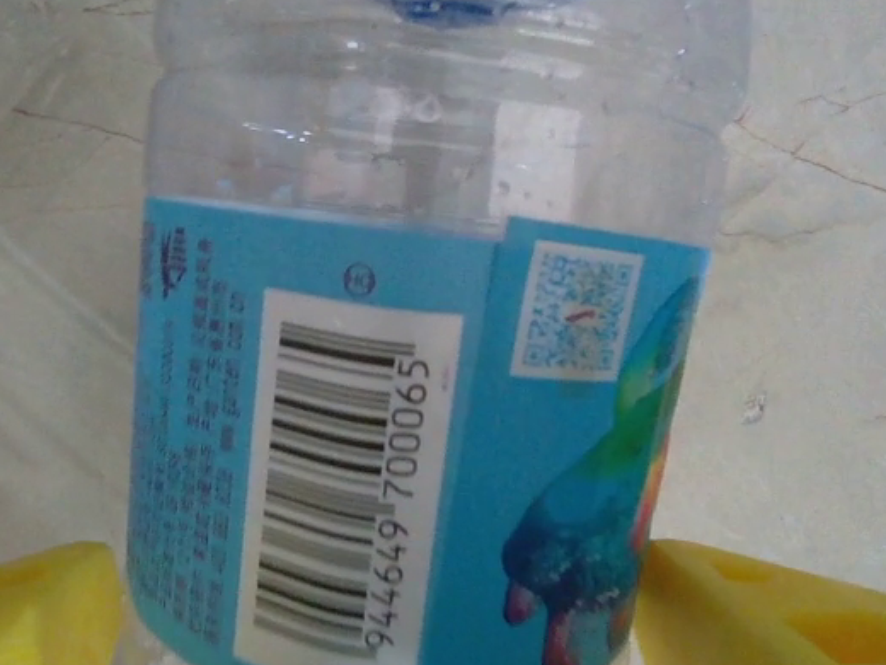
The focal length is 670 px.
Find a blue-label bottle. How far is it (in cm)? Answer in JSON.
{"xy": [413, 425], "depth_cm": 6.0}
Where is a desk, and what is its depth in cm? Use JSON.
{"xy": [839, 254], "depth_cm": 14.1}
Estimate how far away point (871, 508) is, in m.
0.155
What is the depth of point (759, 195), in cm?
13.6
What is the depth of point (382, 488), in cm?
6.1
